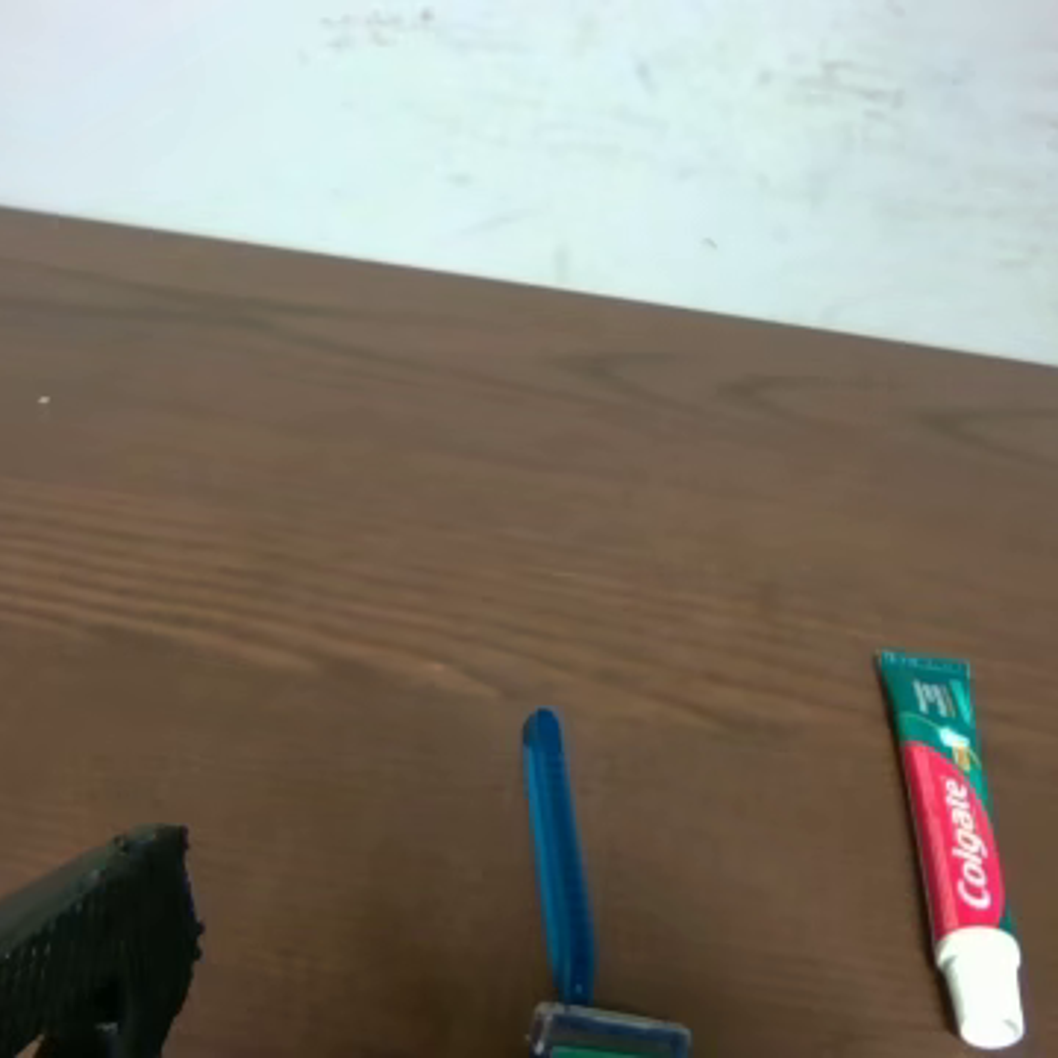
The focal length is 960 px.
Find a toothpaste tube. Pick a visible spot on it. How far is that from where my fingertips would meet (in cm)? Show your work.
Where the fingertips would meet: pixel (620, 869), depth ≈ 9.5 cm
Toothpaste tube: pixel (927, 680), depth ≈ 34.0 cm
Ahead = object depth - fingertip depth = 34.0 - 9.5 = 24.5 cm
Right of the fingertips ≈ 10.7 cm
Down from the fingertips ≈ 1.9 cm
Straight-line distance = √(ahead² + right² + down²) = √(24.5² + 10.7² + 1.9²) = 26.8 cm
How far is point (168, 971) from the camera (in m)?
0.095
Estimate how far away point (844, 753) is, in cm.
32.2
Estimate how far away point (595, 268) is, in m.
0.584
